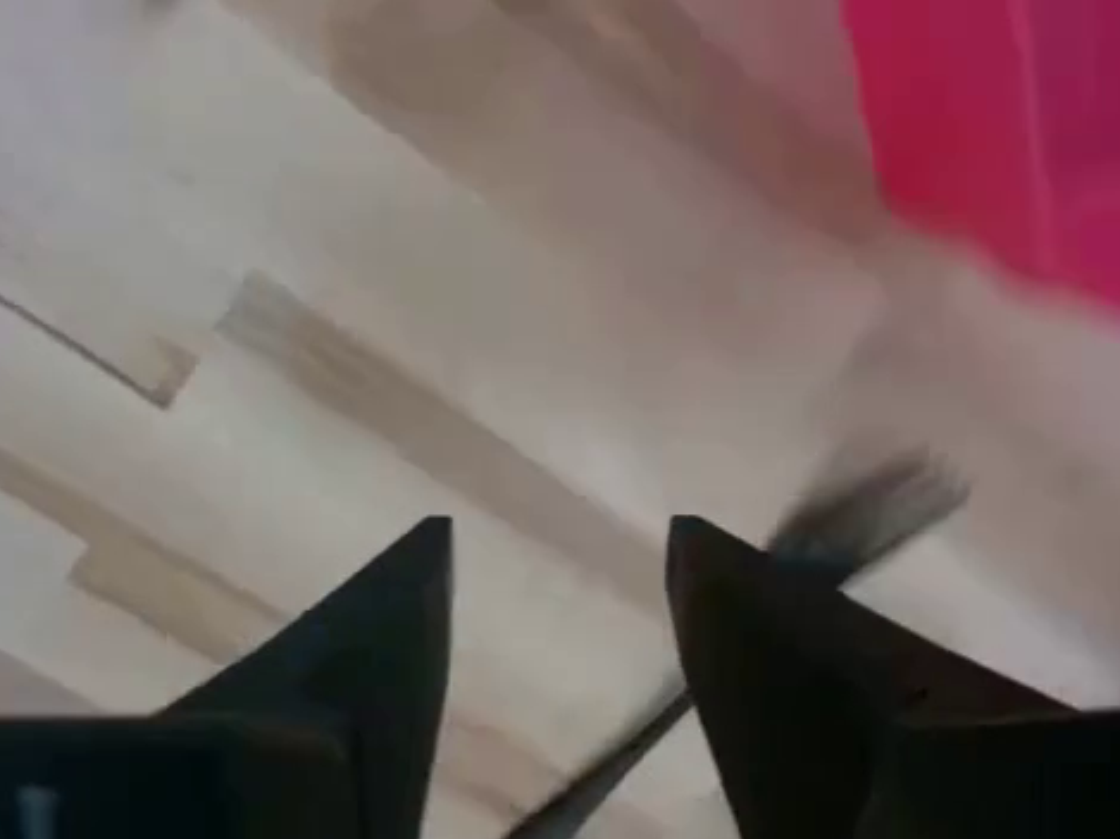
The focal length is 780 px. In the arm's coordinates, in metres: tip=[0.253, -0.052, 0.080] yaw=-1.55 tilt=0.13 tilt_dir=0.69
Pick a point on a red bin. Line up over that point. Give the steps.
Red bin: at (1083, 144)
Going straight down, the gripper lands at: (575, 410)
Error right in the image ≈ 0.111 m
Error up in the image ≈ 0.063 m
Image right, in the arm's axes = (cos(yaw), sin(yaw)) = (cos(-1.55), sin(-1.55)) = (0.021, -1.000)
Image up, in the arm's axes = (-sin(yaw), cos(yaw)) = (1.000, 0.021)
Move = error right × image right + error up × image up = 0.111 × (0.021, -1.000) + 0.063 × (1.000, 0.021) = (0.065, -0.110) m
Goal = tip + move = (0.253, -0.052) + (0.065, -0.110) = (0.318, -0.162) m
Distance to move = √(0.065² + (-0.110)²) = 0.128 m
Lined up already (within 0.02 m)? 0.128 ≥ 0.02, so no
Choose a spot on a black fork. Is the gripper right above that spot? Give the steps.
Black fork: at (820, 537)
Going straight down, the gripper lands at: (575, 410)
Error right in the image ≈ 0.063 m
Error up in the image ≈ -0.032 m
Image right, in the arm's axes = (cos(yaw), sin(yaw)) = (cos(-1.55), sin(-1.55)) = (0.021, -1.000)
Image up, in the arm's axes = (-sin(yaw), cos(yaw)) = (1.000, 0.021)
Move = error right × image right + error up × image up = 0.063 × (0.021, -1.000) + (-0.032) × (1.000, 0.021) = (-0.031, -0.064) m
Goal = tip + move = (0.253, -0.052) + (-0.031, -0.064) = (0.222, -0.116) m
Distance to move = √((-0.031)² + (-0.064)²) = 0.071 m
Lined up (within 0.02 m)? 0.071 ≥ 0.02, so no
